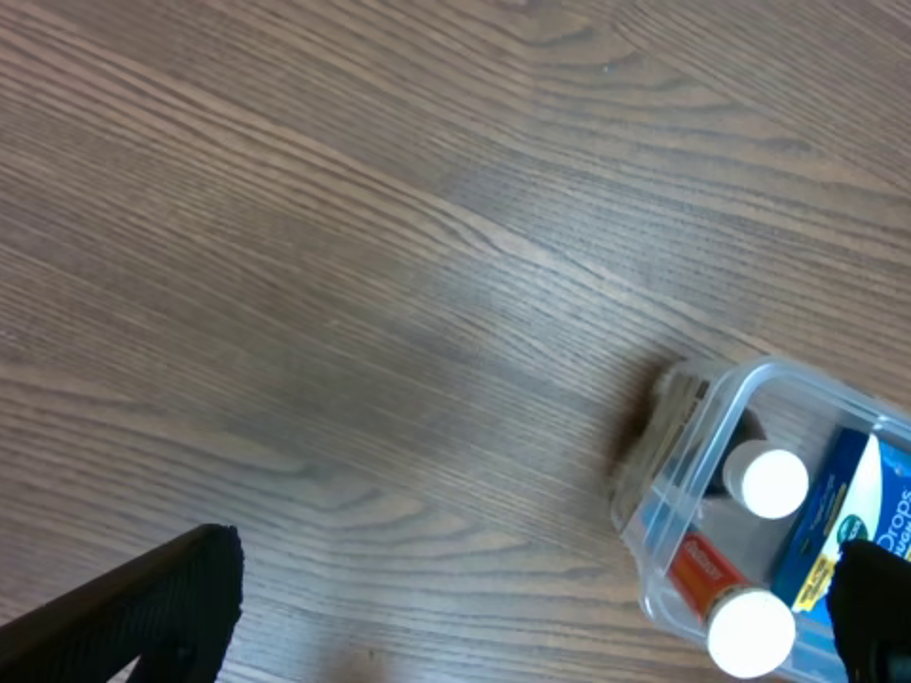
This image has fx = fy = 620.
**Question:** What movement along the gripper's own three axes takes its tips to the bottles near x=754, y=628? Use cm. Leave out the unit. Use signs: + is left and up and forward.
**Answer:** [-8.5, -12.8, 9.1]

**Question:** Tool tip moves 9 cm along its heading. Still short of the container near x=686, y=456 afterwards? Yes or no?
**Answer:** Yes

**Question:** Relative to the hand, does the container near x=686, y=456 fall on the left or right?
**Answer:** right

